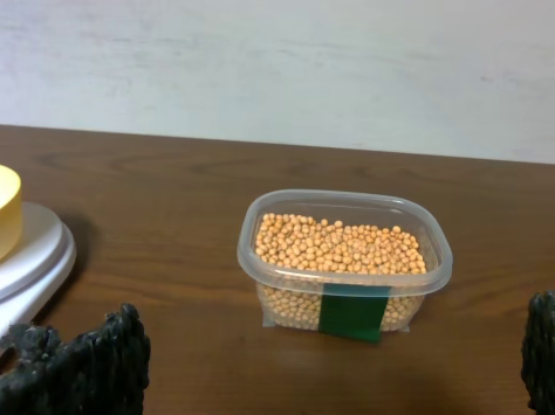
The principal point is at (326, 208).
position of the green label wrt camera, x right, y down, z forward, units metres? [0.019, 0.078, 0.278]
